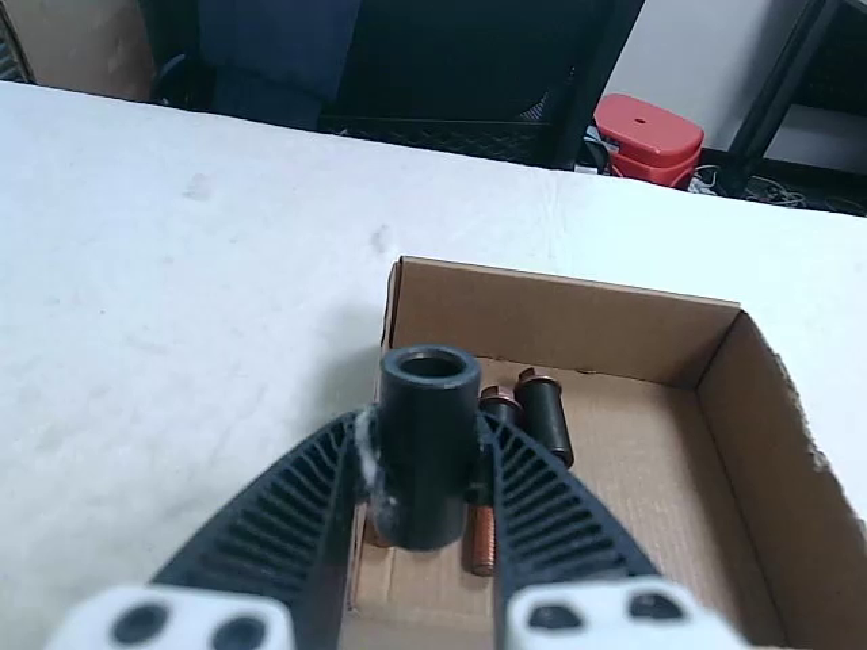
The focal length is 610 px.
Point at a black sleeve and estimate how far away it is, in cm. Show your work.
Position in the image: (430, 434)
Edge pixels: (419, 345), (419, 551)
Size in the image = 551 - 345 = 206 px
Physical size ≈ 4.1 cm
Distance from the camera = focal length × physical size / size in the image = 610 × 4.1 / 206 = 12.1 cm
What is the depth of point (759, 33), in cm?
190.5
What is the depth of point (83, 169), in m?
0.364
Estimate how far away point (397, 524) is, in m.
0.122
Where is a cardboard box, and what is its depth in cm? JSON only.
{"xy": [569, 327], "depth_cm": 28.1}
